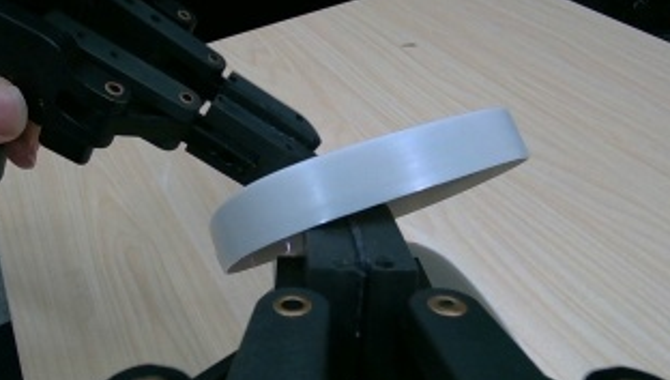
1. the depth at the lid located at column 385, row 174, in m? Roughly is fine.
About 0.10 m.
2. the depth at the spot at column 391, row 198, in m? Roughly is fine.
About 0.10 m.
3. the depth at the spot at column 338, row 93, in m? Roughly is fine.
About 0.40 m.
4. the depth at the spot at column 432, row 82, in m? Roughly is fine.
About 0.42 m.
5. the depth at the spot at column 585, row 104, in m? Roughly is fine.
About 0.40 m.
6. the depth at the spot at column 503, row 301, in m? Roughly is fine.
About 0.27 m.
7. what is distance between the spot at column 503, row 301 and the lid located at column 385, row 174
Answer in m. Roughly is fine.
roughly 0.20 m
